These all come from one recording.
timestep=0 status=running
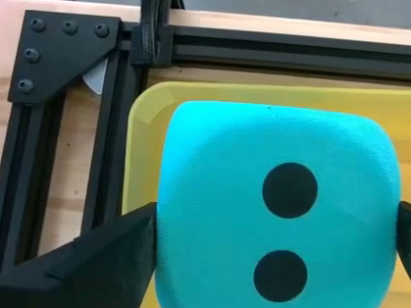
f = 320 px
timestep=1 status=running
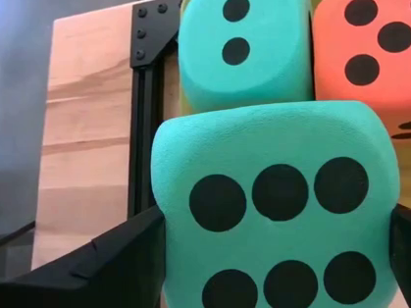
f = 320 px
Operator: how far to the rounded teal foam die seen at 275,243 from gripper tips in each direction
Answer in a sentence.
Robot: The gripper-frame move from the fingertips to the rounded teal foam die seen at 275,243 is 0.3 cm left, 0.1 cm down and 1.6 cm back.
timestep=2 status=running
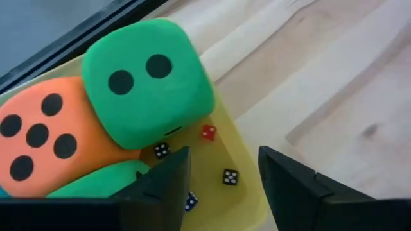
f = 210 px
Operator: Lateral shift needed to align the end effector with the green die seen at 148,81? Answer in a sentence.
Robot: Centering the tool tip on the green die seen at 148,81 calls for a sideways translation of 5.0 cm left.
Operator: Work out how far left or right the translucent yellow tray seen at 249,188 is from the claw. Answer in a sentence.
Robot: The lateral offset of the translucent yellow tray seen at 249,188 from the gripper fingertips is 3.0 cm right.
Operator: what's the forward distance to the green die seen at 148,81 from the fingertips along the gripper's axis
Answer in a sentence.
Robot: The fingertips would come level with the green die seen at 148,81 after a forward move of 4.2 cm.
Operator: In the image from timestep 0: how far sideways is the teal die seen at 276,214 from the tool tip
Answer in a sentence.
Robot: The side offset from the fingertips to the teal die seen at 276,214 works out to 0.2 cm left.
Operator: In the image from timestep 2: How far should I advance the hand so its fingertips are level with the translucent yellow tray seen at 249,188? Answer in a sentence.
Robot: Along where the gripper points, the separation between its tips and the translucent yellow tray seen at 249,188 is 6.6 cm.
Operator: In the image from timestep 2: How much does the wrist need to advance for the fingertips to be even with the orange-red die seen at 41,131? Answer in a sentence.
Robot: The along-axis distance from the fingertips to the orange-red die seen at 41,131 works out to 3.4 cm.
